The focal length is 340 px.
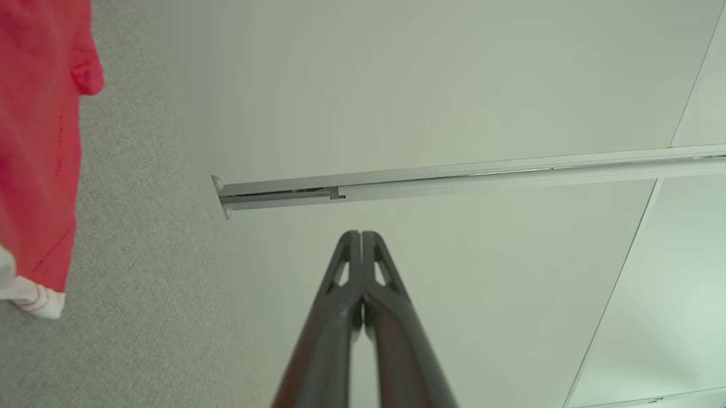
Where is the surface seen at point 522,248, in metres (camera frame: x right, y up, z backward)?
(0.415, -0.115, -0.872)

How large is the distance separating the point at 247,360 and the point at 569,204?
2.575 ft

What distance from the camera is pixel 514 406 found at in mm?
1267

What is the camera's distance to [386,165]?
2.421 feet

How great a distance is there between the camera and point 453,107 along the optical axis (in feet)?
2.242

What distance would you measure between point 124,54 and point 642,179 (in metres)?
1.008

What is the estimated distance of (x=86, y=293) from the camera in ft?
0.591

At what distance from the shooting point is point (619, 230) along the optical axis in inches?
34.07

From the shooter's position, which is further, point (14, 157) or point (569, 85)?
point (569, 85)

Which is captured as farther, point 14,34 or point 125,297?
point 125,297

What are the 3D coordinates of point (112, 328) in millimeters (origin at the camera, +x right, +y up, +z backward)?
(-147, -74, -195)

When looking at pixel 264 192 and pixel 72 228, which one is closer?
pixel 72 228

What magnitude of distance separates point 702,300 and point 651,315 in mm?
170

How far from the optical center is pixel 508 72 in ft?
2.142

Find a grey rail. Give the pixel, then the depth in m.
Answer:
(479, 175), 0.765 m

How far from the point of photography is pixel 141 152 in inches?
9.87

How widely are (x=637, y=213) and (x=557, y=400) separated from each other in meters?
0.859

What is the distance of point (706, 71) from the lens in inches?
26.23
